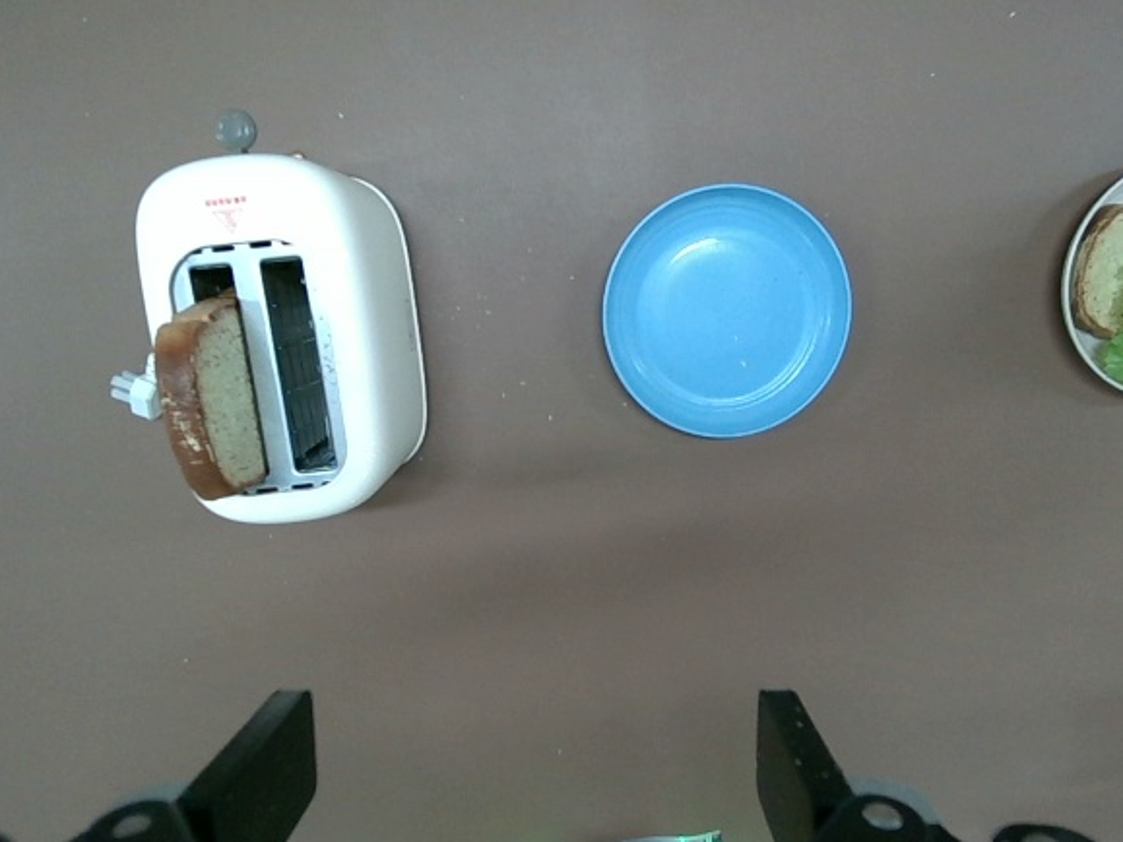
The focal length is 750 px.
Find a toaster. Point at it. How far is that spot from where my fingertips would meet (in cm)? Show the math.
Where the fingertips would meet: pixel (539, 705), depth ≈ 16.4 cm
Toaster: pixel (280, 229), depth ≈ 43.5 cm
Ahead = object depth - fingertip depth = 43.5 - 16.4 = 27.1 cm
Right of the fingertips ≈ -16.8 cm
Down from the fingertips ≈ -17.4 cm
Total distance = √(ahead² + right² + down²) = √(27.1² + (-16.8)² + (-17.4)²) = 36.3 cm
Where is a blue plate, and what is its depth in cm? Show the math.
Location: (728, 291)
Opposite edges: (727, 185), (727, 437)
Size in pixels = 437 - 185 = 252 px
Real size ≈ 20.0 cm
Distance from the camera = focal length · real size / size in pixels = 750 · 20.0 / 252 = 59.5 cm
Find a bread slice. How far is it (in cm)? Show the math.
Location: (212, 418)
Opposite edges: (191, 308), (224, 495)
Size in pixels = √((224 - 191)² + (495 - 308)²) = 190 px
Real size ≈ 10.3 cm
Distance from the camera = focal length · real size / size in pixels = 750 · 10.3 / 190 = 40.7 cm
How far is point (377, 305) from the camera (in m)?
0.48
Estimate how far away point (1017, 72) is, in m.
0.59
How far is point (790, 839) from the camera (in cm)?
12.3
